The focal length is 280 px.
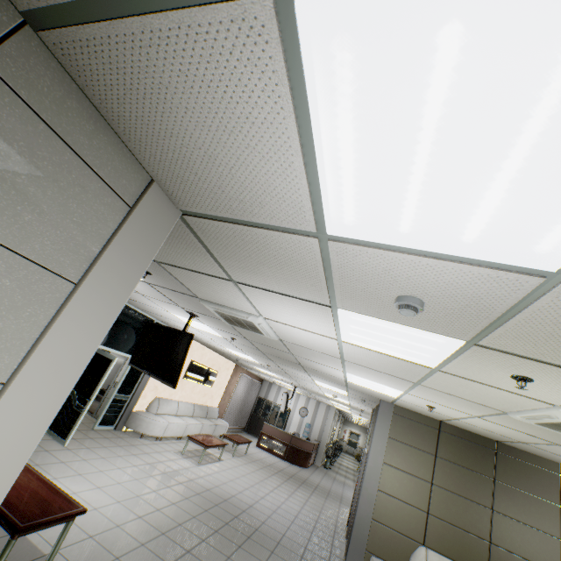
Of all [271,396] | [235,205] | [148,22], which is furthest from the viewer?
[271,396]

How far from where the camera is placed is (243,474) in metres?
8.98

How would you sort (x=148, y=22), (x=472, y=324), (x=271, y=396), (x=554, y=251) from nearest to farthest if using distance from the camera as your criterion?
1. (x=148, y=22)
2. (x=554, y=251)
3. (x=472, y=324)
4. (x=271, y=396)

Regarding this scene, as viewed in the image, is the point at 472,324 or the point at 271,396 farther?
the point at 271,396

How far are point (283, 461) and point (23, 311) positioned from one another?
15.0 metres

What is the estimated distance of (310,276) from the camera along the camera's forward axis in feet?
6.52

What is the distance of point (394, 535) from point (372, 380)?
10.6 ft

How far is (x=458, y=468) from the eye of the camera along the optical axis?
5.52 metres

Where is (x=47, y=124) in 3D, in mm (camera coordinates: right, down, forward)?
(-934, -628, 1126)

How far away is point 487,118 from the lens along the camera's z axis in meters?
0.74

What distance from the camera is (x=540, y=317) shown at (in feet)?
4.70

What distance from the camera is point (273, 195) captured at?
1.34 meters

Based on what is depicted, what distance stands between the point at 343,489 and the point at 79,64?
15945 millimetres

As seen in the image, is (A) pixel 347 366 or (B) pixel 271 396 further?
(B) pixel 271 396

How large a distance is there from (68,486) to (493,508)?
747 cm

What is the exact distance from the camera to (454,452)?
18.5 feet

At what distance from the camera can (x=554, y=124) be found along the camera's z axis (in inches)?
27.5

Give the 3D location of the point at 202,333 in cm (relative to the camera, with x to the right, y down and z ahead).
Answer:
(-217, 147, 776)

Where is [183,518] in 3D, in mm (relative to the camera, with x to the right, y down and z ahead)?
(-1758, 4318, 5090)

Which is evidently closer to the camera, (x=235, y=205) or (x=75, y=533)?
(x=235, y=205)

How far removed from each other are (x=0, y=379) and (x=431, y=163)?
1.86 m

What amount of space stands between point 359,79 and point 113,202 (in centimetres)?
129

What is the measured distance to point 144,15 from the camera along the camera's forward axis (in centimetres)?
83
